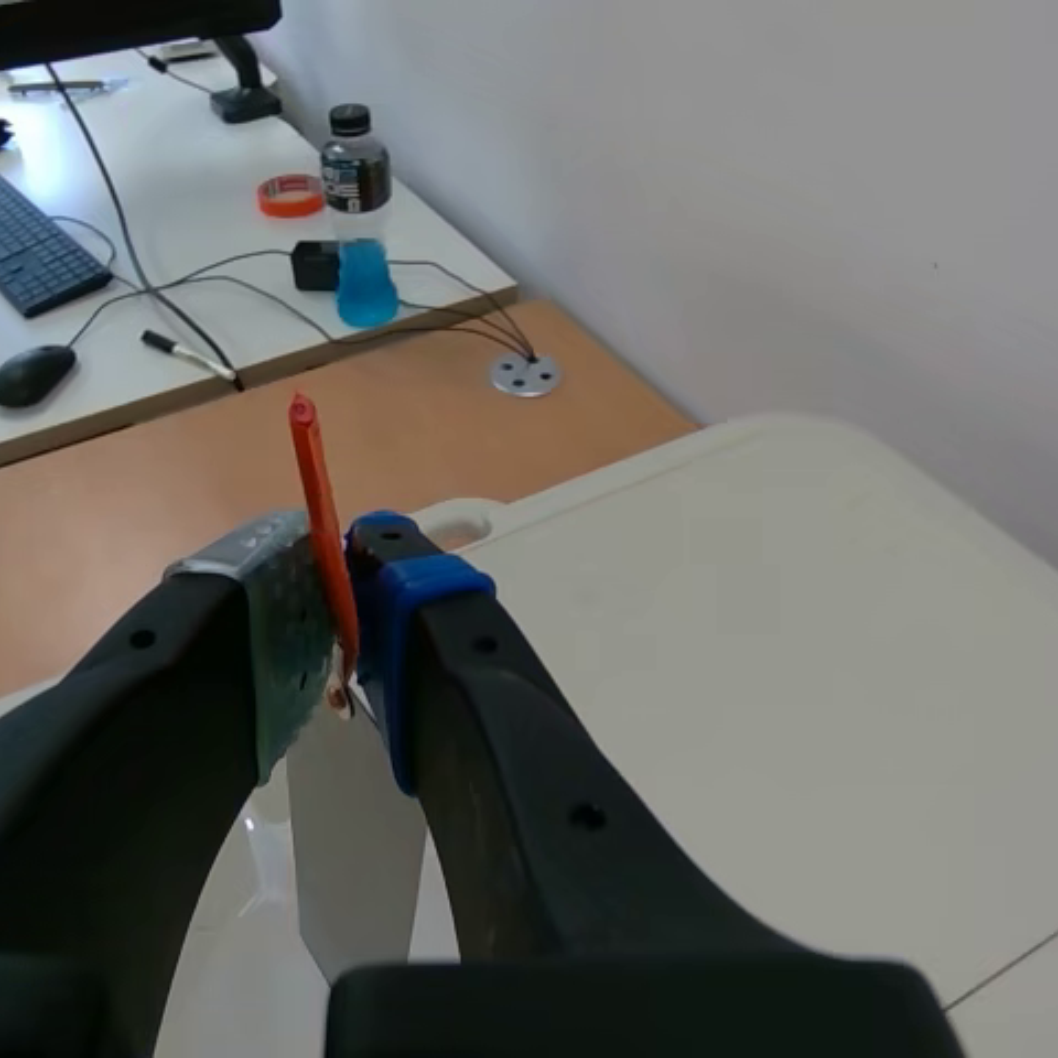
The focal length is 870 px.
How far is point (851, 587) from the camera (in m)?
0.409
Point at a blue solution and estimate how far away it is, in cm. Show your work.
Pixel: (369, 298)
Edges: (368, 241), (368, 327)
Apparent span = 327 - 241 = 86 px
Actual span ≈ 9.0 cm
Distance = focal length · actual span / apparent span = 870 · 9.0 / 86 = 91.0 cm
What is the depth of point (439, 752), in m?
0.093
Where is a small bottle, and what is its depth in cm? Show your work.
Pixel: (358, 186)
Edges: (351, 104), (370, 326)
Apparent span = √((370 - 351)² + (326 - 104)²) = 223 px
Actual span ≈ 22.6 cm
Distance = focal length · actual span / apparent span = 870 · 22.6 / 223 = 88.2 cm
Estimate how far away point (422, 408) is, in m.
0.859
